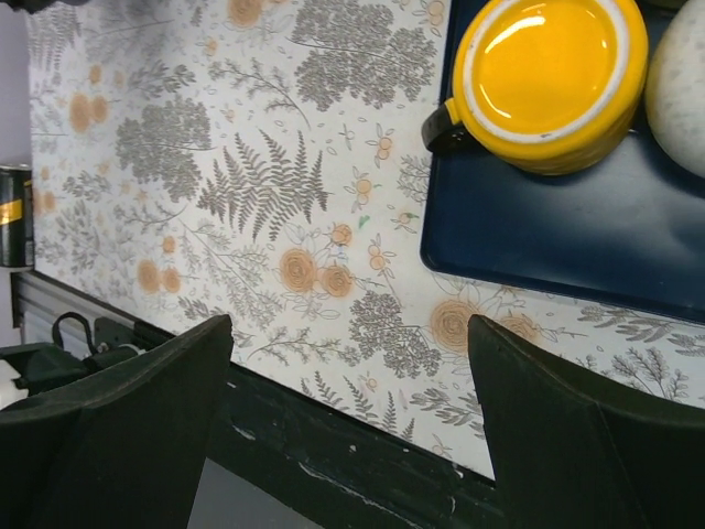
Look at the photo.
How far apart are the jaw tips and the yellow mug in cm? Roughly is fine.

roughly 15 cm

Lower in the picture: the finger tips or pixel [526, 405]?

pixel [526, 405]

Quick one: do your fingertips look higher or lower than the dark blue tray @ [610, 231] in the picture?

lower

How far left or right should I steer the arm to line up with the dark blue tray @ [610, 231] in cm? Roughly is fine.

right by 16 cm

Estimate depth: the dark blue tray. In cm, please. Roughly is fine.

roughly 26 cm

